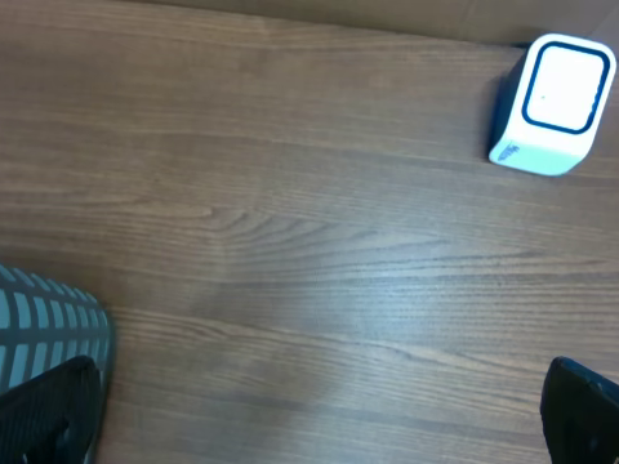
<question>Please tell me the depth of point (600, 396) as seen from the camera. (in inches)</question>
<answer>2.9</answer>
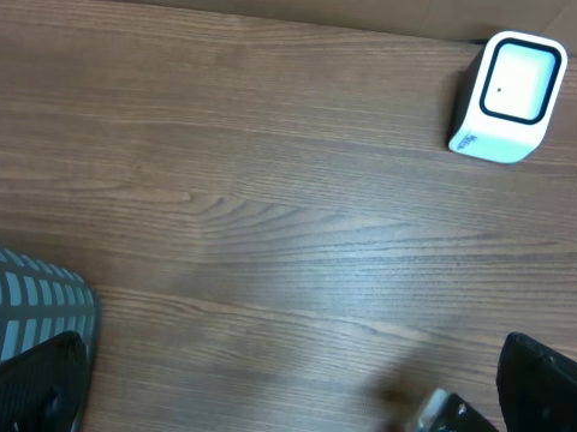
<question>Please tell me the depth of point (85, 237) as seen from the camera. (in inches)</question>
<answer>18.2</answer>
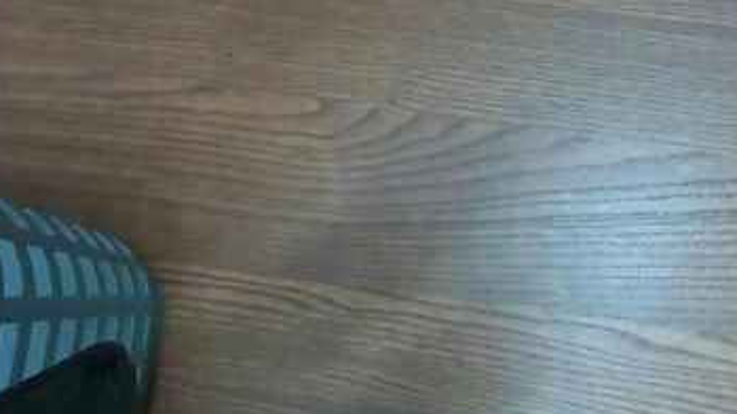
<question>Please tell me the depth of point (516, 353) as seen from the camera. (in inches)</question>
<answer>17.4</answer>
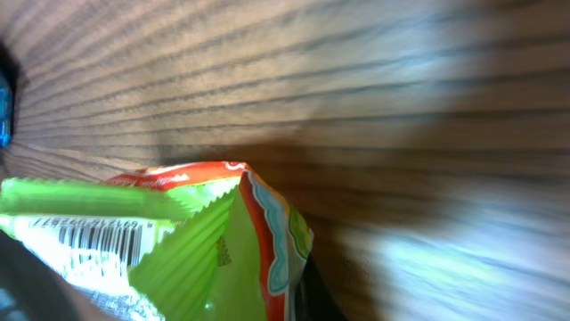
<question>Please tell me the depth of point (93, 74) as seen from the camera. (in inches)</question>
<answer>5.3</answer>
